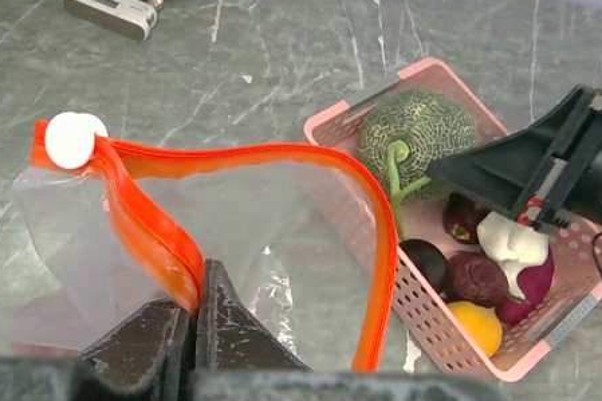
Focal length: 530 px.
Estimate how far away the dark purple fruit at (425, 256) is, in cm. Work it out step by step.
True size: about 5.3 cm
Opposite edges: (411, 238), (446, 281)
Apparent size = sqrt((446 - 411)^2 + (281 - 238)^2) = 55 px
Distance from the camera = focal length * true size / apparent size = 530 * 5.3 / 55 = 51.1 cm
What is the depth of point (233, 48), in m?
0.644
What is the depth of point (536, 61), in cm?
74.6
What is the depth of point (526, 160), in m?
0.374
